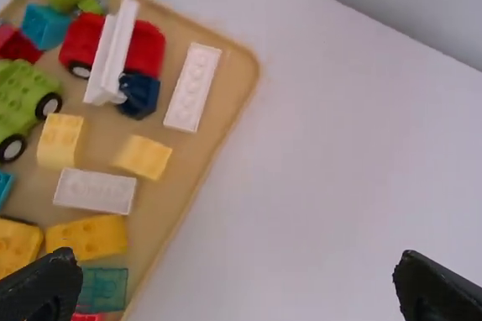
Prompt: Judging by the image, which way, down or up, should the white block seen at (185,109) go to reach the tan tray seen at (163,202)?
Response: Down.

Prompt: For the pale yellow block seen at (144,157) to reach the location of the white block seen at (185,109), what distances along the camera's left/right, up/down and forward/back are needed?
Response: 3.2 centimetres to the right; 4.6 centimetres up; 3.0 centimetres forward.

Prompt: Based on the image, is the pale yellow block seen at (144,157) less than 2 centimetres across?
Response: No.

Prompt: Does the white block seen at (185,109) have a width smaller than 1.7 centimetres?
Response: No.

